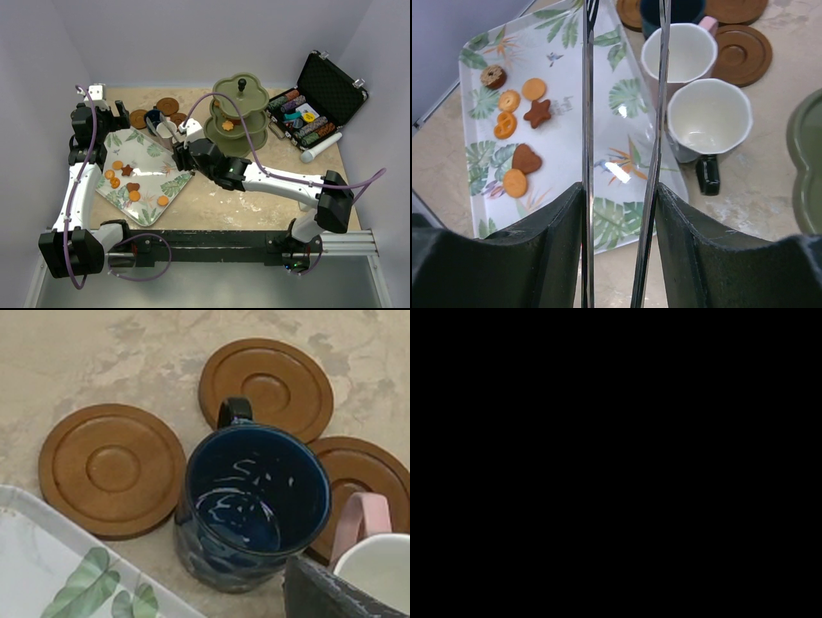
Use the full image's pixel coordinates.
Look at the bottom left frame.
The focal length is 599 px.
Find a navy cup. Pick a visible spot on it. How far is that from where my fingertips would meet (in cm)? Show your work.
Where the fingertips would meet: at (109, 571), depth ≈ 14.8 cm
Navy cup: at (252, 506), depth ≈ 41.8 cm
Ahead = object depth - fingertip depth = 41.8 - 14.8 = 27.0 cm
Right of the fingertips ≈ 8.5 cm
Down from the fingertips ≈ -0.1 cm
Distance = √(ahead² + right² + down²) = √(27.0² + 8.5² + (-0.1)²) = 28.3 cm
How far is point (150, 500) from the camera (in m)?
0.43
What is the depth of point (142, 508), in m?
0.43
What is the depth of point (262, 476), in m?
0.40
